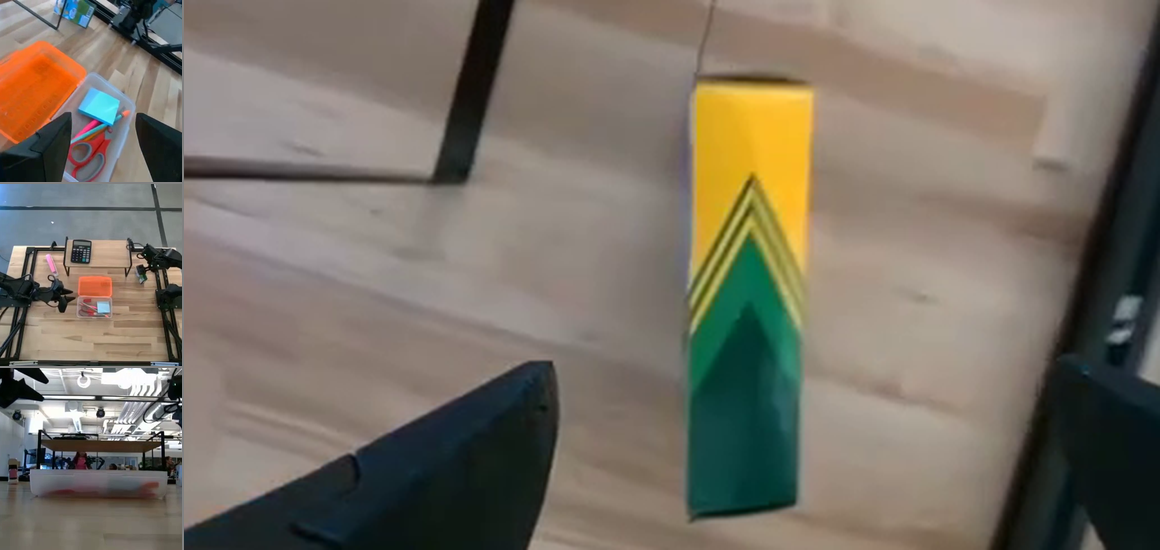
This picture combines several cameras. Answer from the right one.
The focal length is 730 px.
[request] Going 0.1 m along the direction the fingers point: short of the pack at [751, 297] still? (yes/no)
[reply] no
